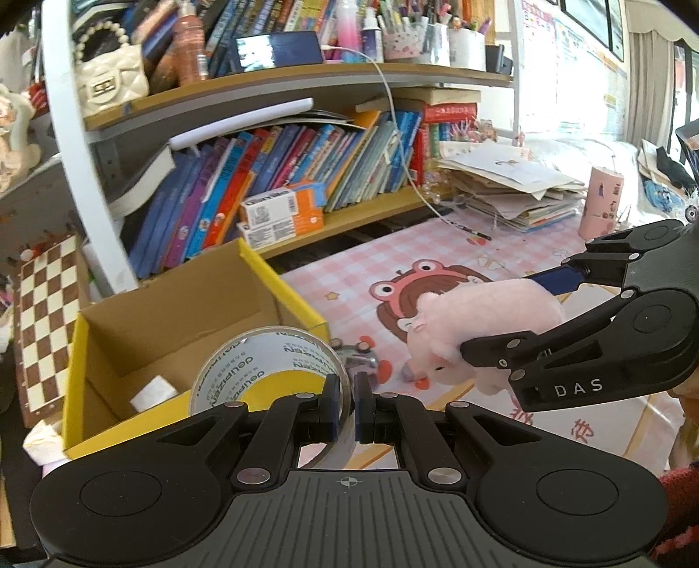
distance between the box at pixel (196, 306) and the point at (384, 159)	18.8 in
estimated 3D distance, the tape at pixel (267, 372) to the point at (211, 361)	1.3 in
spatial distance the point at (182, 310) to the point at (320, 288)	8.1 in
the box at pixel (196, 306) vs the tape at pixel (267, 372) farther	The box
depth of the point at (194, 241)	19.8 in
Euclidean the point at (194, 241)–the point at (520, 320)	19.9 in
